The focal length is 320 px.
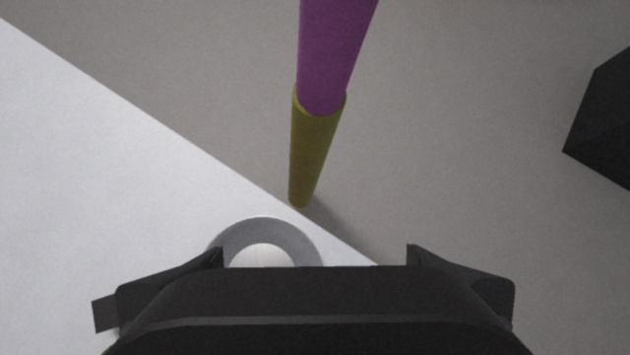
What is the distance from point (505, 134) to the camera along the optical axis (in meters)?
1.36

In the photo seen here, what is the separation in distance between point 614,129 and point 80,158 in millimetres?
1594

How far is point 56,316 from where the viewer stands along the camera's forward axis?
0.41 metres

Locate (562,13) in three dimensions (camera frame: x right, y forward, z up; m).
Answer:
(1.256, 1.603, 0.832)

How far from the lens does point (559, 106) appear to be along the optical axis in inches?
56.49

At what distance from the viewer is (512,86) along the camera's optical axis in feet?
4.73

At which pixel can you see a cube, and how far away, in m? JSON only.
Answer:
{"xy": [104, 314], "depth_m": 0.378}

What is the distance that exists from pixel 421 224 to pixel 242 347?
1.23 meters

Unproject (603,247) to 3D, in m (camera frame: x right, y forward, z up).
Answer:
(1.148, 1.256, -0.276)

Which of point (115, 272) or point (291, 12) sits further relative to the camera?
point (291, 12)

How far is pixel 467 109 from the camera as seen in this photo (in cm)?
138.3

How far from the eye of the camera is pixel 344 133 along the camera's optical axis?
129.6cm

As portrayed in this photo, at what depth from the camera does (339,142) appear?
128.2 centimetres

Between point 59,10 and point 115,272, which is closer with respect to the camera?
point 115,272

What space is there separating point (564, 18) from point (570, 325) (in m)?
1.45

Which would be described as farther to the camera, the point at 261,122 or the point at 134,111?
the point at 261,122

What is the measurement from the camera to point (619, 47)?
157.1 centimetres

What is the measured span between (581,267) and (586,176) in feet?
1.29
